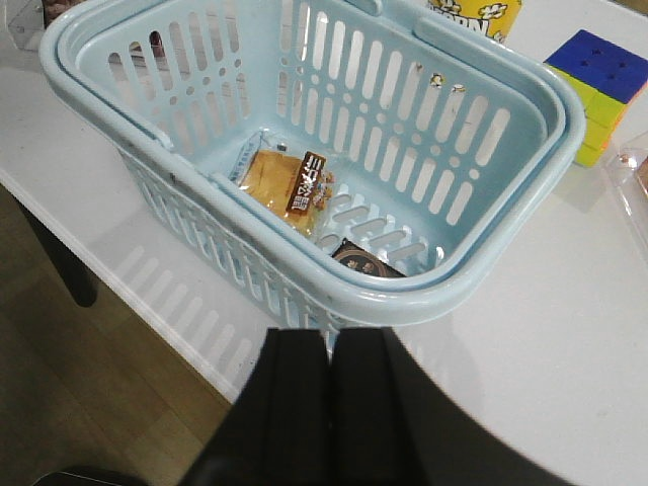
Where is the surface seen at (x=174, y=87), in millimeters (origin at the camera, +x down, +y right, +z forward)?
(-122, -124, 424)

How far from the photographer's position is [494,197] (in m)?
0.386

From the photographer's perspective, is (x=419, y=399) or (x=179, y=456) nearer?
(x=419, y=399)

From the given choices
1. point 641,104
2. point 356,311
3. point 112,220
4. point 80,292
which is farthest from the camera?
point 80,292

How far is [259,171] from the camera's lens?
1.472 feet

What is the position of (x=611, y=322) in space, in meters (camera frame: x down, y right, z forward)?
(0.079, 0.251, 0.435)

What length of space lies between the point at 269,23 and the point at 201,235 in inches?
8.03

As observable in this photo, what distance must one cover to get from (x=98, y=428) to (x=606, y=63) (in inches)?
46.34

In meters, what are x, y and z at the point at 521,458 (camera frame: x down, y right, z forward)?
(0.032, 0.029, 0.071)

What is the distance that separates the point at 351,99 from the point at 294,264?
25.3 centimetres

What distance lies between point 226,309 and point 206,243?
0.191ft

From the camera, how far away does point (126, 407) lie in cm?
116.1

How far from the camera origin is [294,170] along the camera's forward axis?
1.471 ft

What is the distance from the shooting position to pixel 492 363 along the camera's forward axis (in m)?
0.406

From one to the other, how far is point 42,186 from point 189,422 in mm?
826

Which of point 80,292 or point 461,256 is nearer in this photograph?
point 461,256

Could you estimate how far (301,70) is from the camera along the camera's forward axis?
473mm

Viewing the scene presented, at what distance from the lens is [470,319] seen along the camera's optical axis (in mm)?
428

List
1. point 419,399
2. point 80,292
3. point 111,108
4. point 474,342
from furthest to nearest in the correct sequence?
point 80,292 > point 474,342 > point 111,108 > point 419,399

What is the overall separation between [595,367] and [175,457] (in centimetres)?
96.6

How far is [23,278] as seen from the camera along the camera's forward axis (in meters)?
1.336

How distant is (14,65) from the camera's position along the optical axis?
1.898ft
